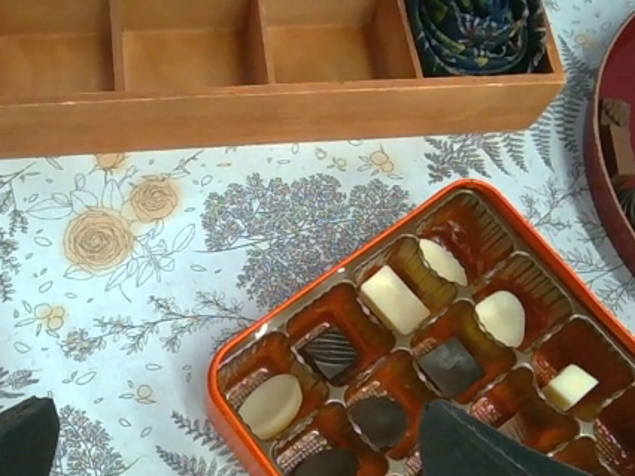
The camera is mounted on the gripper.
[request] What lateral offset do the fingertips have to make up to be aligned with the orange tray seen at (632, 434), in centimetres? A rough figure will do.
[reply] 20 centimetres right to line up with the orange tray seen at (632, 434).
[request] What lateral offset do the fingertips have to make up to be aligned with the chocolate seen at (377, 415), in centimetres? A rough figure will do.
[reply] 7 centimetres right to line up with the chocolate seen at (377, 415).
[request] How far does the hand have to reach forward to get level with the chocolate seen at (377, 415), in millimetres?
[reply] Looks like 92 millimetres.
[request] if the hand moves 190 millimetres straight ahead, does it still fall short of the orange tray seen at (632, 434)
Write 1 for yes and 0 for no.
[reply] 0
